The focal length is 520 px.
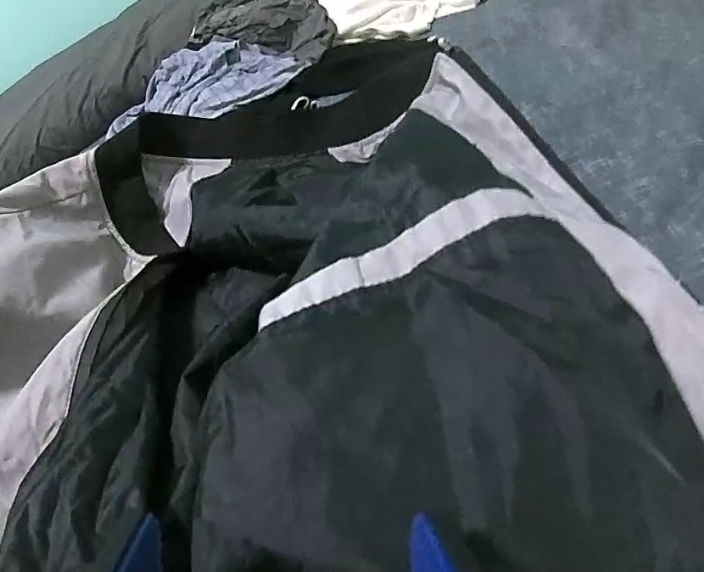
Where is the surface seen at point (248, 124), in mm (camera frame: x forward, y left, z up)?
(405, 79, 133)

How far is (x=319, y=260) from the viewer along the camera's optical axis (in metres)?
0.208

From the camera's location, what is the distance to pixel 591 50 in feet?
1.281

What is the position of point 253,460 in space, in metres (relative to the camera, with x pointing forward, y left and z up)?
(0.146, 0.029, -0.051)

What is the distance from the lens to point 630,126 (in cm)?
29.6

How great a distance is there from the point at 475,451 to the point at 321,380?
2.05 inches

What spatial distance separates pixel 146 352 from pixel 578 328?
0.210 metres

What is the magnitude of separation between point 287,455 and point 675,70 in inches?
15.52

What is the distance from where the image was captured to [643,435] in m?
0.128

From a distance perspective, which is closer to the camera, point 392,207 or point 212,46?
point 392,207

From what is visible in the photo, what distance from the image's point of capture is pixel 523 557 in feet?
0.379

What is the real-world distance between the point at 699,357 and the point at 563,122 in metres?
0.231

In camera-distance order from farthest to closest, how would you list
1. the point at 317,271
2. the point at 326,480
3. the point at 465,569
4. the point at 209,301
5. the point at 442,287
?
1. the point at 209,301
2. the point at 317,271
3. the point at 442,287
4. the point at 326,480
5. the point at 465,569

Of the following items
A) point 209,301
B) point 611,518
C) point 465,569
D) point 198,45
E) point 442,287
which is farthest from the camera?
point 198,45

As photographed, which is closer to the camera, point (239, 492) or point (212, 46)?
point (239, 492)

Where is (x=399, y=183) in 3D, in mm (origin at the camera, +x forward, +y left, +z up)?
(227, -21, 45)

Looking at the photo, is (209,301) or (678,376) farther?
(209,301)

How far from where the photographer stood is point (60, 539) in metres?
0.163

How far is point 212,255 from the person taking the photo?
0.321 m

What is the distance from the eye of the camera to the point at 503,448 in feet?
0.440

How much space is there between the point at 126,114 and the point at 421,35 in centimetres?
47.7

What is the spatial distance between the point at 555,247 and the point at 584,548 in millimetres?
103

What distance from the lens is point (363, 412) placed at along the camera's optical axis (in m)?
0.150
